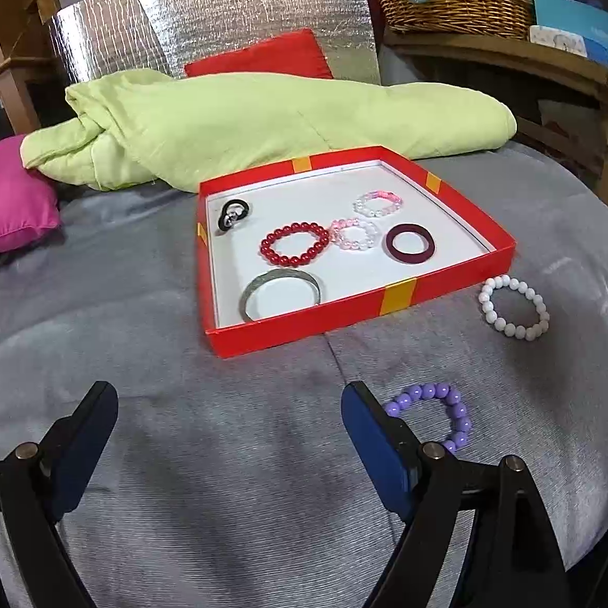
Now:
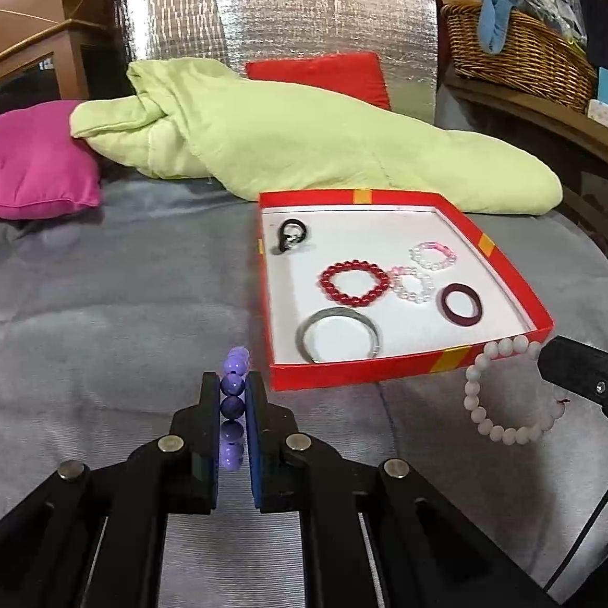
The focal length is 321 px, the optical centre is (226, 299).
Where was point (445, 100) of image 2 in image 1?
[389, 60]
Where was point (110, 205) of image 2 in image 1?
[71, 224]
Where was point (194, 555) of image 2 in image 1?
[151, 525]
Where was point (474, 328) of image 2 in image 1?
[425, 262]
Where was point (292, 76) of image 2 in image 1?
[230, 68]
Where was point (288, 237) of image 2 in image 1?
[227, 216]
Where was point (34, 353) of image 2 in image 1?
[14, 367]
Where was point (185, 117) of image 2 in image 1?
[120, 128]
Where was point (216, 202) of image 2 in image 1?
[167, 201]
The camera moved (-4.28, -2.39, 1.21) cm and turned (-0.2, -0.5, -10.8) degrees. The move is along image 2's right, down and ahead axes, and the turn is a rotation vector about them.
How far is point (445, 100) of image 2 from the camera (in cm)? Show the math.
Match in image 1: (389, 60)
Lens distortion: too large to triangulate
Estimated depth ≈ 75.4 cm
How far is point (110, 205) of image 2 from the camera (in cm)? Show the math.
Match in image 1: (71, 224)
Lens distortion: too large to triangulate
Estimated depth ≈ 48.5 cm
